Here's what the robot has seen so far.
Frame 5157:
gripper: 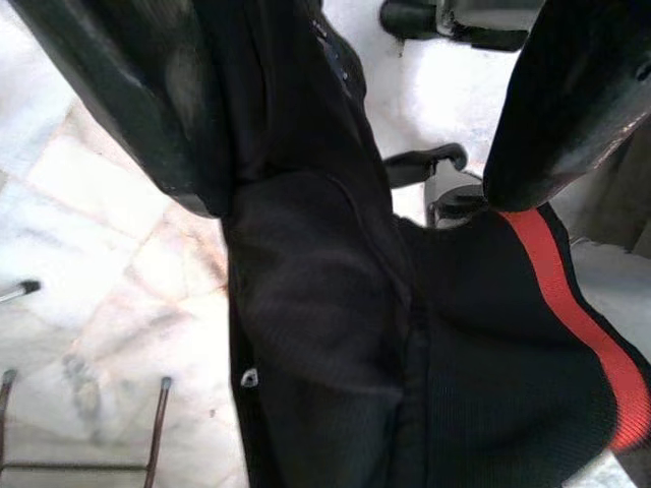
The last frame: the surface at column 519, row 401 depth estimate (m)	0.116
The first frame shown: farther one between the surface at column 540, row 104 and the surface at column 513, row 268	surface at column 513, row 268
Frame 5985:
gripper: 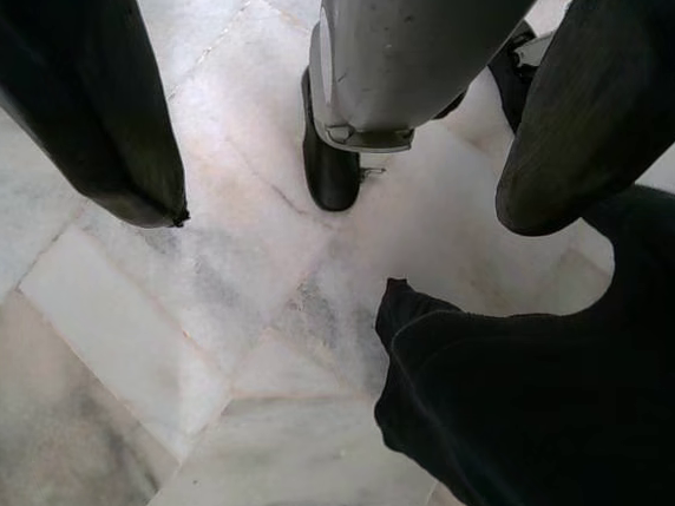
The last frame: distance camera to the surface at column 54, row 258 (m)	0.561
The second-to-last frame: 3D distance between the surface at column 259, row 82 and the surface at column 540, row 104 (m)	0.058
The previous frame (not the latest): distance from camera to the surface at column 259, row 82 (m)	0.092
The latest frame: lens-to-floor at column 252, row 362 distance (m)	0.580
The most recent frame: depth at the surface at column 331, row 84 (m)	0.275
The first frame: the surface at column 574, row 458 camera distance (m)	0.109
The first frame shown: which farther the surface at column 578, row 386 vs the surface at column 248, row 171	surface at column 578, row 386
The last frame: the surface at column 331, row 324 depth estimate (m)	0.588
